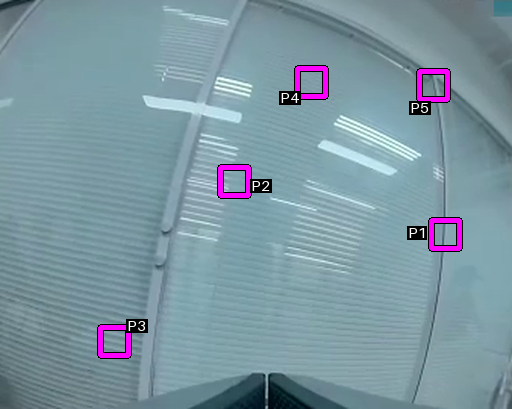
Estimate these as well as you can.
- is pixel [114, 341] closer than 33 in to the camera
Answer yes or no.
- yes
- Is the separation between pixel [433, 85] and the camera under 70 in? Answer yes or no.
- yes
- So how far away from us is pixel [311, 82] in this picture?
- Close to 34.8 in.
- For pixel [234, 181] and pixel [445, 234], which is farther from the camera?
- Pixel [445, 234], by depth.
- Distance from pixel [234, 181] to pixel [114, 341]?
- ~24.0 in
